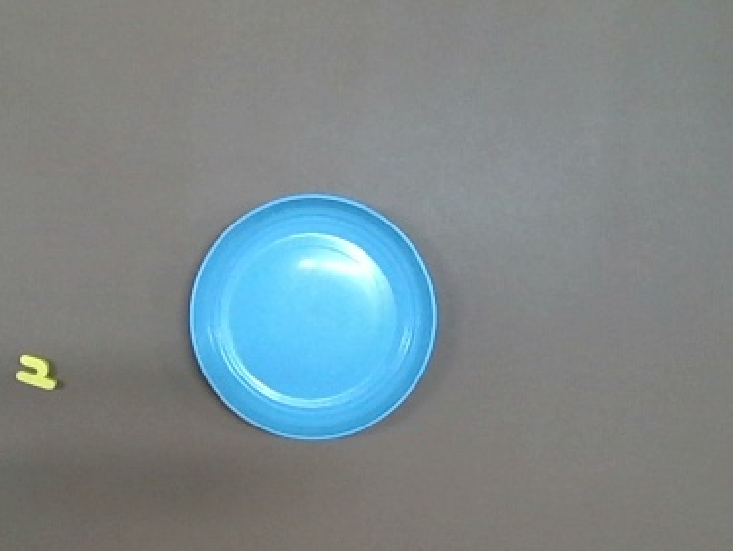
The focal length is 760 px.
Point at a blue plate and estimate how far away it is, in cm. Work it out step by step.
Pixel: (314, 312)
Opposite edges: (191, 316), (436, 316)
Apparent span = 436 − 191 = 245 px
Physical span ≈ 19.8 cm
Depth = focal length × physical span / apparent span = 760 × 19.8 / 245 = 61.4 cm
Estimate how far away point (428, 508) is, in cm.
65.2
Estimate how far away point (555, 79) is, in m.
0.61
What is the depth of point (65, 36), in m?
0.61
